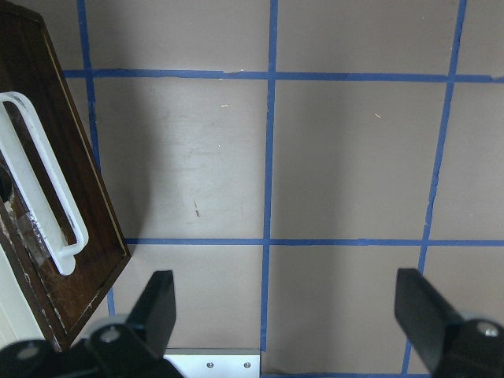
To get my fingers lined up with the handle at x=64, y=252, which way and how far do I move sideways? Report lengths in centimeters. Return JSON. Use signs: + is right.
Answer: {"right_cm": -20.9}
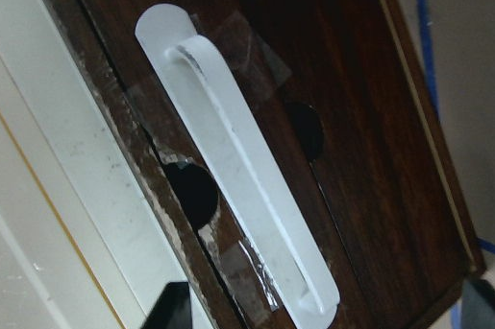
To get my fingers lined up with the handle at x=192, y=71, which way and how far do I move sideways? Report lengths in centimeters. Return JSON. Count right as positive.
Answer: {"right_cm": -6.4}
